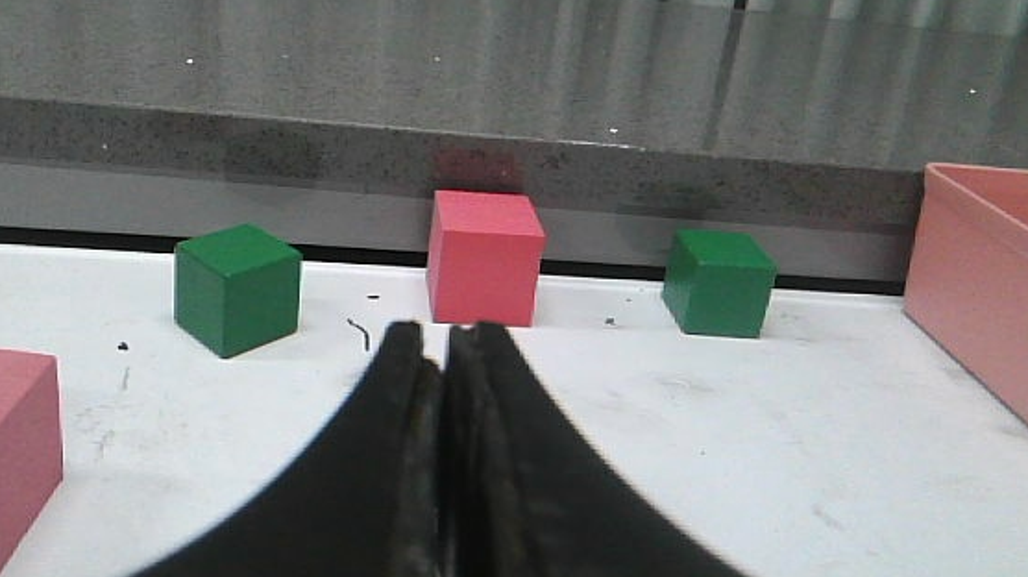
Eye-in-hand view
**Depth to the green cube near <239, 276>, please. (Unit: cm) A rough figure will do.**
I'd say 46 cm.

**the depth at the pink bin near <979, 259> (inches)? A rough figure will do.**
21 in or so.

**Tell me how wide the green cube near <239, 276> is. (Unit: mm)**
The green cube near <239, 276>: about 63 mm.

